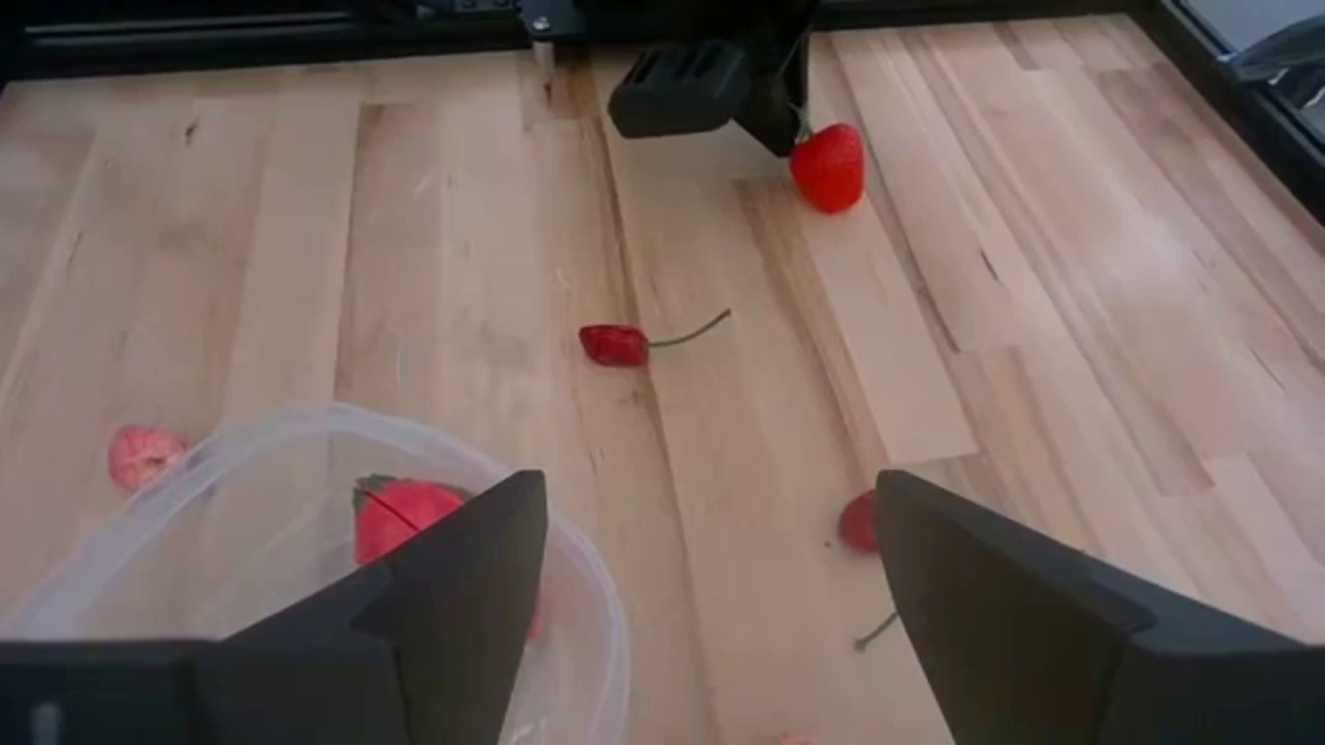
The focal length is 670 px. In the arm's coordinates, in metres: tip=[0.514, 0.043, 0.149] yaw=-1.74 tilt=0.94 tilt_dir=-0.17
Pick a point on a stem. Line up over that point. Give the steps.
Stem: at (725, 313)
Where the gripper would land: (685, 667)
Error right in the picture: about 0.022 m
Error up in the picture: about 0.156 m
Picture right, in the arm's axes = (cos(yaw), sin(yaw)) = (cos(-1.74), sin(-1.74)) = (-0.168, -0.986)
Picture up, in the arm's axes = (-sin(yaw), cos(yaw)) = (0.986, -0.168)
Move = error right * picture right + error up * picture up = 0.022 * (-0.168, -0.986) + 0.156 * (0.986, -0.168) = (0.150, -0.048) m
Target = tip + move = (0.514, 0.043) + (0.150, -0.048) = (0.664, -0.005) m
Length of the move = sqrt(0.150^2 + (-0.048)^2) = 0.157 m
Lined up before moving (within 0.02 m)? 0.157 >= 0.02, so no
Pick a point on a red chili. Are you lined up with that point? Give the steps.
Red chili: at (617, 344)
Where the gripper would land: (685, 667)
Error right in the picture: about -0.027 m
Error up in the picture: about 0.131 m
Picture right, in the arm's axes = (cos(yaw), sin(yaw)) = (cos(-1.74), sin(-1.74)) = (-0.168, -0.986)
Picture up, in the arm's axes = (-sin(yaw), cos(yaw)) = (0.986, -0.168)
Move = error right * picture right + error up * picture up = -0.027 * (-0.168, -0.986) + 0.131 * (0.986, -0.168) = (0.134, 0.005) m
Target = tip + move = (0.514, 0.043) + (0.134, 0.005) = (0.648, 0.048) m
Length of the move = sqrt(0.134^2 + 0.005^2) = 0.134 m
Lined up (within 0.02 m)? 0.134 >= 0.02, so no
